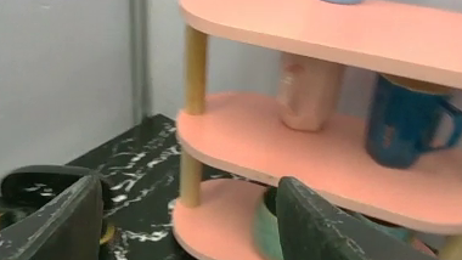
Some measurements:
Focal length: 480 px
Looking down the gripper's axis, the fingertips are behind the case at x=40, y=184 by 39 mm.
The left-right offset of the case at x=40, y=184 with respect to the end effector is 67 mm to the left.
